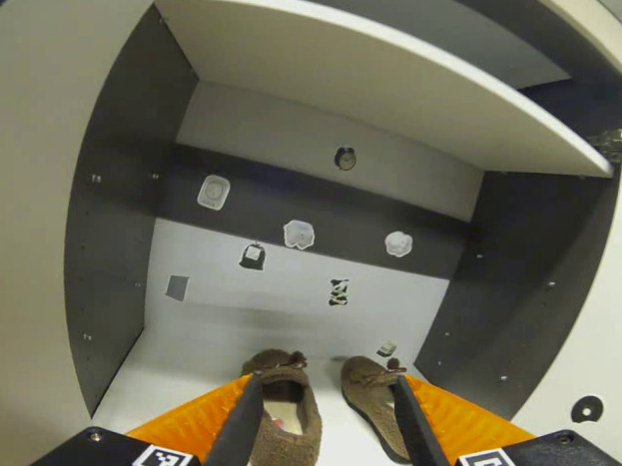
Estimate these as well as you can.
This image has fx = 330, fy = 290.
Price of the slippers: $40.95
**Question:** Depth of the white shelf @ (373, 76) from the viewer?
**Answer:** ~26.1 centimeters

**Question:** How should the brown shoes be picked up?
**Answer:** Grip gently by the upper edge.

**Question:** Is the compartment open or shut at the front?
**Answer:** Open at the front.

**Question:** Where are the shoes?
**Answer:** They are on the white floor of a cabinet-like compartment with dark side panels.

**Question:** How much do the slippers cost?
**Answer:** $40.95

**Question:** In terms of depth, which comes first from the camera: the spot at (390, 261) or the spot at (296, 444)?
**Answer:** The spot at (296, 444)

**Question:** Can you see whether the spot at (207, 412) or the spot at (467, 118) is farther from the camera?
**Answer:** The spot at (467, 118)

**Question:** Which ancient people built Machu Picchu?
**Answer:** The Inca built Machu Picchu in the 15th century.

